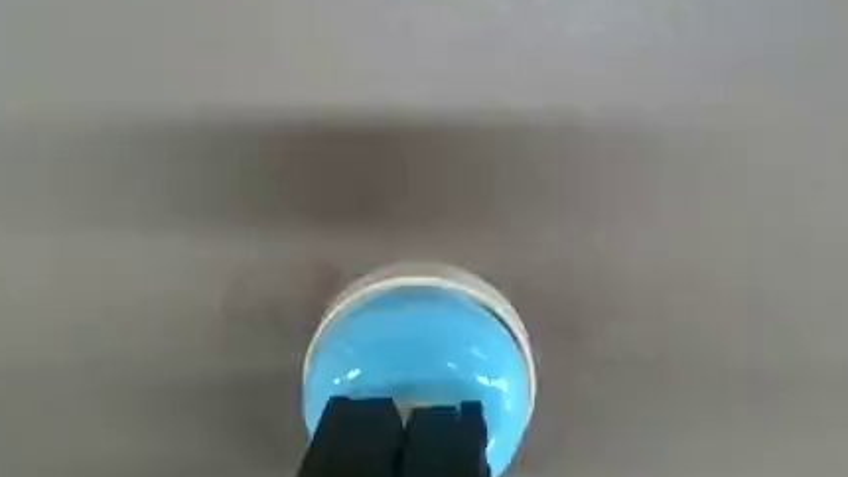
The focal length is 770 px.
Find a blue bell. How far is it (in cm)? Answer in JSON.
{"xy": [421, 349], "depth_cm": 18.3}
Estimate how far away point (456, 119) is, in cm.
19.9
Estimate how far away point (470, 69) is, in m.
0.197
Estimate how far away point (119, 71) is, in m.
0.197
